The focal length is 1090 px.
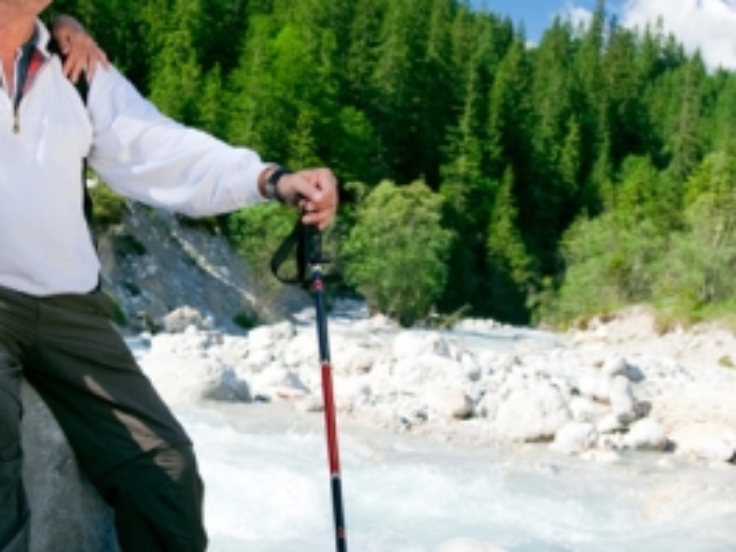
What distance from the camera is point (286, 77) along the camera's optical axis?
61.8m

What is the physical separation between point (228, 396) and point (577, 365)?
1292 centimetres

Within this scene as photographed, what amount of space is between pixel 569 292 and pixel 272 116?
793 inches

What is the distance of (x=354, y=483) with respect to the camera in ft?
42.0

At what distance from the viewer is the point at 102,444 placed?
3861mm

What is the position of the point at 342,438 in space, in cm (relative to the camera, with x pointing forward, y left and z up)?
(1566, 38, -232)

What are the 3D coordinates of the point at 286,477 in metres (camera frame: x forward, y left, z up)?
(12.21, 0.92, -2.27)

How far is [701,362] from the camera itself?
34.0m

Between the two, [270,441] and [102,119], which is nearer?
[102,119]

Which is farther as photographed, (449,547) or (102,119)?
(449,547)

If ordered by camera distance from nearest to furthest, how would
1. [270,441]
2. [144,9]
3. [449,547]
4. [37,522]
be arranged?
1. [37,522]
2. [449,547]
3. [270,441]
4. [144,9]

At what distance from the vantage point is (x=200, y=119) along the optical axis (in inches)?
2279

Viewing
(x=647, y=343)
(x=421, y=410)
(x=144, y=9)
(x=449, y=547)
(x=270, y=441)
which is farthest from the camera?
(x=144, y=9)

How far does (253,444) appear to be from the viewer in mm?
14079

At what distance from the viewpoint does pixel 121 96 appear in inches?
172

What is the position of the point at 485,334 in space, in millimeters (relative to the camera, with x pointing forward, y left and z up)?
(48820, -5001, -2592)

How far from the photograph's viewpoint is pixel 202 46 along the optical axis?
7576 centimetres

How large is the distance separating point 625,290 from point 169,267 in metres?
33.9

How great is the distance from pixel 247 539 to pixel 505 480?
4617 mm

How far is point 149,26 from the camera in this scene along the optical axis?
72.1m

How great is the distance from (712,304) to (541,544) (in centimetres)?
4050

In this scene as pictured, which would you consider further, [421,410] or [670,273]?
[670,273]

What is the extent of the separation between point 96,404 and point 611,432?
14.0 m
